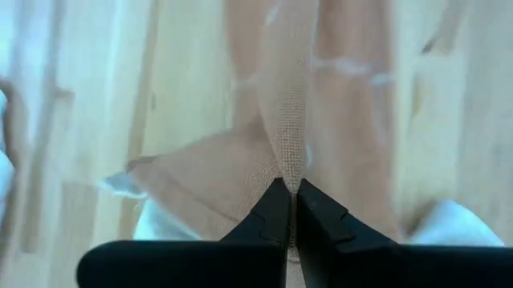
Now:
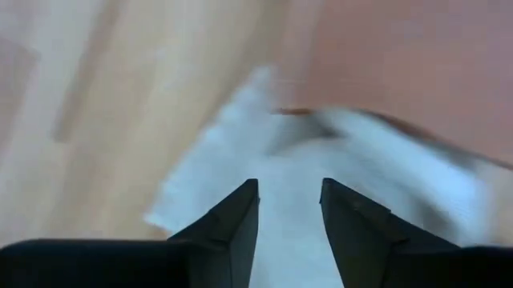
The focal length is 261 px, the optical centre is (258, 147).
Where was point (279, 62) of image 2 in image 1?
[265, 135]
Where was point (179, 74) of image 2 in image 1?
[196, 170]
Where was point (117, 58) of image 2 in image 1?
[150, 173]
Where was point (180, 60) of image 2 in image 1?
[194, 159]
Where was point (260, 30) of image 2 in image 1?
[243, 117]
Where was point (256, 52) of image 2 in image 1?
[245, 134]
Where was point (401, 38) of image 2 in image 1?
[354, 81]
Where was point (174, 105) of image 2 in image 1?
[199, 194]
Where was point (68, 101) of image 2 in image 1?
[125, 215]
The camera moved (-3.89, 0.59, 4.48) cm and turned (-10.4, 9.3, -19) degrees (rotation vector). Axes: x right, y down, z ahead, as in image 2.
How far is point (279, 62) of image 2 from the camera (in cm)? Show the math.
In image 1: (265, 135)
Lens distortion: small
Corrected for the turn = (265, 135) rotated by (10.4, -9.3, 19) degrees = (234, 83)
Disparity in x = 234 - 279 = -45 px
Pixels from centre = 234 - 258 = -24 px
Depth = (focal length * move right - pixels from centre * move ahead) / disparity = (261 * (-3.89) - (-24) * 4.48) / (-45) = (-1015.29 - (-107.52)) / (-45) = -907.77 / (-45) = 20.2 cm
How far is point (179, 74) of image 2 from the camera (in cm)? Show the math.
In image 1: (196, 170)
Lens distortion: small
Corrected for the turn = (196, 170) rotated by (10.4, -9.3, 19) degrees = (153, 93)
Disparity in x = 153 - 179 = -26 px
Pixels from centre = 153 - 258 = -105 px
Depth = (focal length * move right - pixels from centre * move ahead) / disparity = (261 * (-3.89) - (-105) * 4.48) / (-26) = (-1015.29 - (-470.4)) / (-26) = -544.89 / (-26) = 21.0 cm
